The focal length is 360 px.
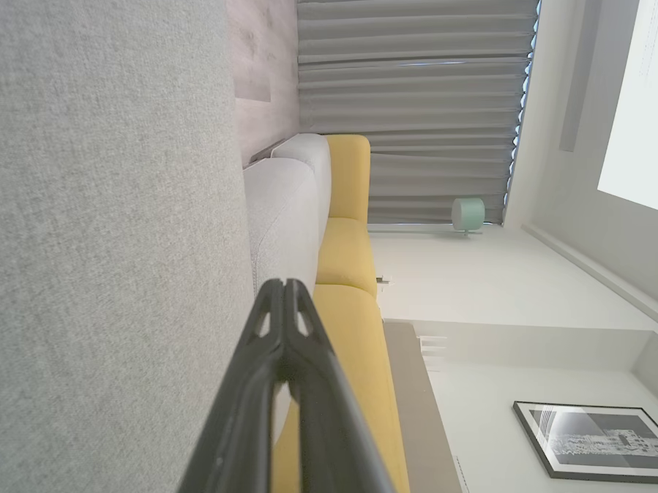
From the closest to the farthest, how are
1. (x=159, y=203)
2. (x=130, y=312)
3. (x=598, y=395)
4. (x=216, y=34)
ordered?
(x=130, y=312)
(x=159, y=203)
(x=216, y=34)
(x=598, y=395)

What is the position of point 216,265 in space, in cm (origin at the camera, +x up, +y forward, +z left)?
(-1.7, 30.6, 10.0)

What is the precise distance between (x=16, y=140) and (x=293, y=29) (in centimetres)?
351.8

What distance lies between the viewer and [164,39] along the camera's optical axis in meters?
0.219

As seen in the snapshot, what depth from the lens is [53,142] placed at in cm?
13.1

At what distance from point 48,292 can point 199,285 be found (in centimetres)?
14.2

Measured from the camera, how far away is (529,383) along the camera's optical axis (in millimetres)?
2044

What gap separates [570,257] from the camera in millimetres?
3035

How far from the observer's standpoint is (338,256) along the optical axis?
2.123 m

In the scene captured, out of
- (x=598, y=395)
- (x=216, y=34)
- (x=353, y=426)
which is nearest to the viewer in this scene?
(x=353, y=426)

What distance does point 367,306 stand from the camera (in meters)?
1.643

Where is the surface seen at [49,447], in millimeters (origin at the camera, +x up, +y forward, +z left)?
(-84, 128, 115)

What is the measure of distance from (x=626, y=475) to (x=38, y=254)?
2119mm

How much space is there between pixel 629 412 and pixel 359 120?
2.934 meters

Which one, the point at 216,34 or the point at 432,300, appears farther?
the point at 432,300

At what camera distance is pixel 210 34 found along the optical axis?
0.303m

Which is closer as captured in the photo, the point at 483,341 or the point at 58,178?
the point at 58,178

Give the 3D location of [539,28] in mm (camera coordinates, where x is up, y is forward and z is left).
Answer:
(1851, 3258, -1773)

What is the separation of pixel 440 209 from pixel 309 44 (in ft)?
6.751

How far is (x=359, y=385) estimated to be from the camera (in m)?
1.133

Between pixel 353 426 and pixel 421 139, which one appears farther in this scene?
pixel 421 139

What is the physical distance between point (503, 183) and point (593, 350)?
201.4 centimetres

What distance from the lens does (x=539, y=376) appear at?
2.106 metres
